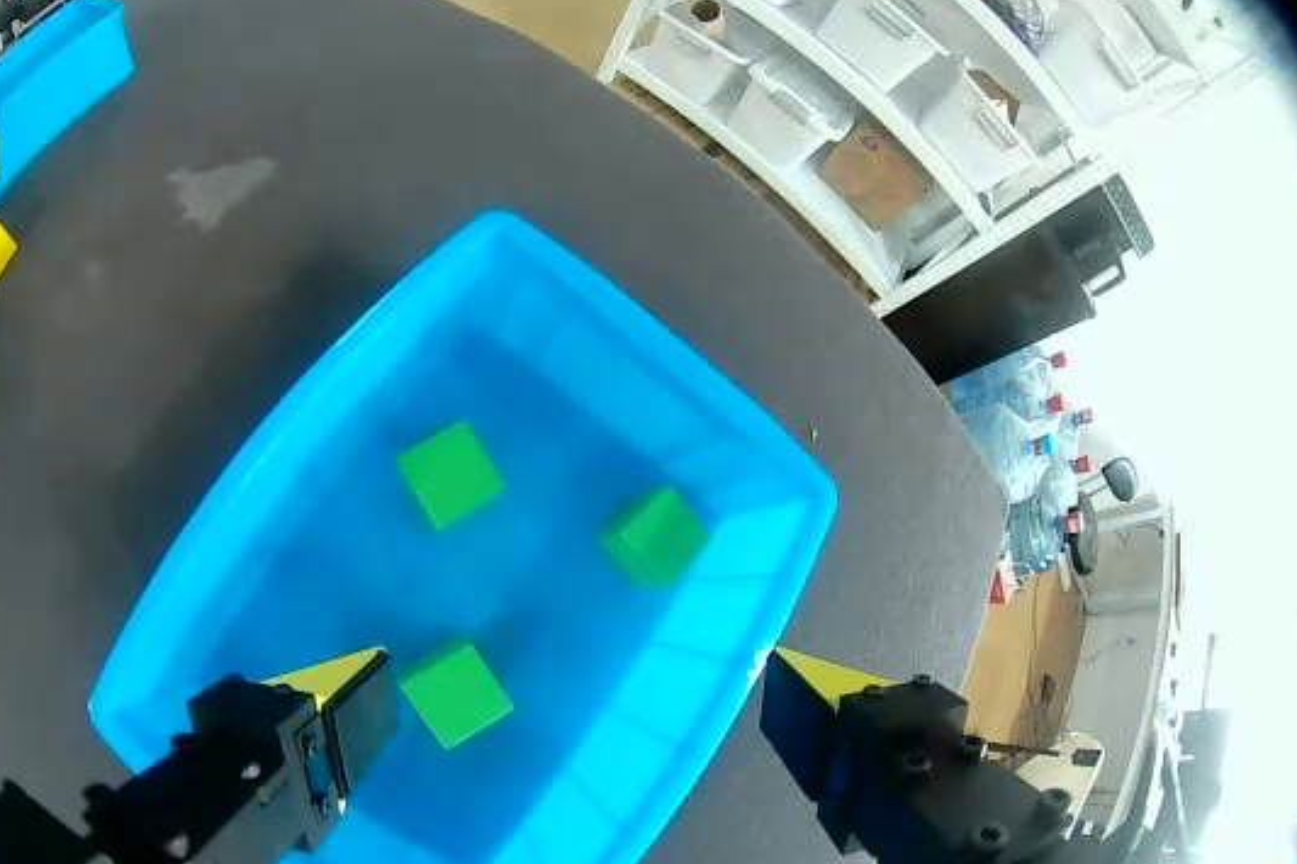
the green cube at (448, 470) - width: 2.9 cm
